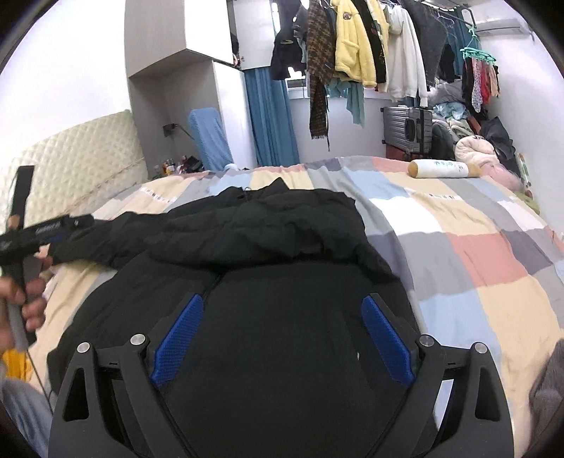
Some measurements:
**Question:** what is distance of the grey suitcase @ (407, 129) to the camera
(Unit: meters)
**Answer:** 1.437

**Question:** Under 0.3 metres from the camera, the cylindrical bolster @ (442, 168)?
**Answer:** No.

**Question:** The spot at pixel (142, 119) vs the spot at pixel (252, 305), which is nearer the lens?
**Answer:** spot at pixel (252, 305)

